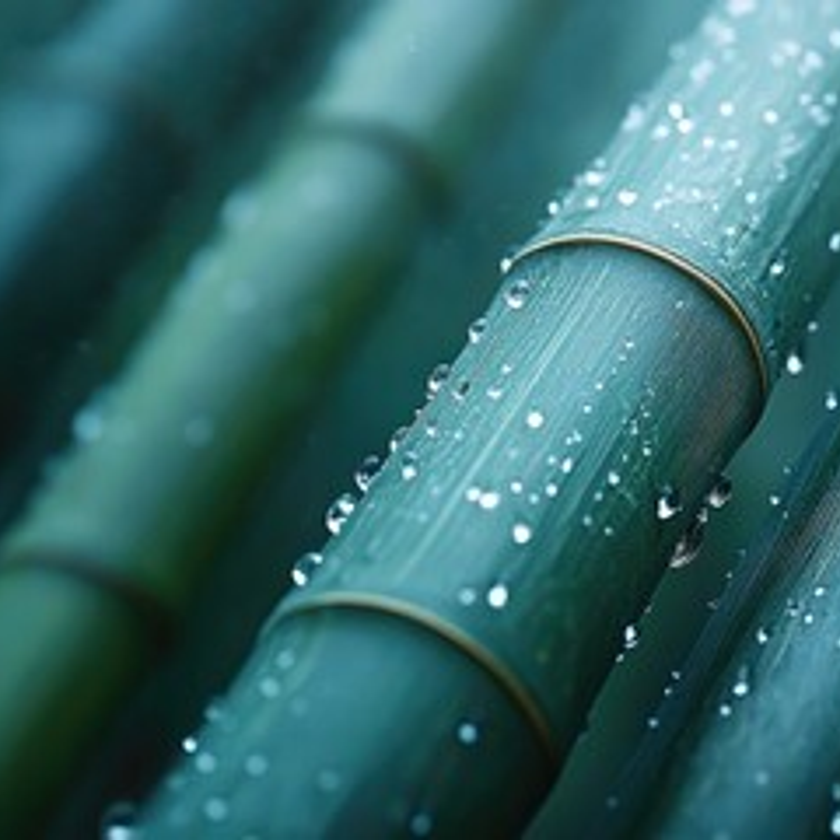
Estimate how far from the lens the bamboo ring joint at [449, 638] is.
Roughly 0.480 m.

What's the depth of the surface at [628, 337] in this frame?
Estimated at 0.517 m.

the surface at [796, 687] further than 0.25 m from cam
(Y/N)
Y

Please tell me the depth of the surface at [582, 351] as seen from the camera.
0.515 m, roughly.

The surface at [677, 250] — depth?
I'd estimate 0.525 m.

